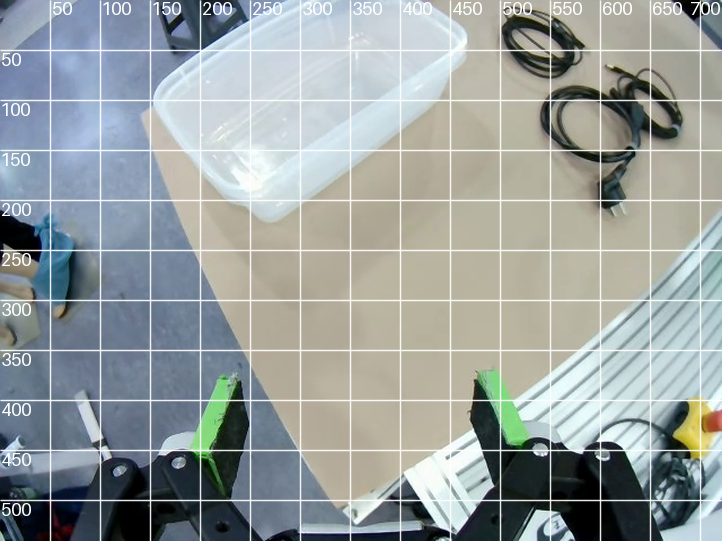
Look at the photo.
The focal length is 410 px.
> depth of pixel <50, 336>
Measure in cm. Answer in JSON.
{"value_cm": 135.8}
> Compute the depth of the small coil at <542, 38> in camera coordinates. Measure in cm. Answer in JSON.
{"value_cm": 55.4}
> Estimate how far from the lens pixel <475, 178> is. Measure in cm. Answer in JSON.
{"value_cm": 47.9}
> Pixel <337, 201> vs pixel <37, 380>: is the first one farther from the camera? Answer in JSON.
{"value": false}
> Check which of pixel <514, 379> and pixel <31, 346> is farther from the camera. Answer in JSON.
{"value": "pixel <31, 346>"}
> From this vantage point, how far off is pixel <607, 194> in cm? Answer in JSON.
{"value_cm": 44.0}
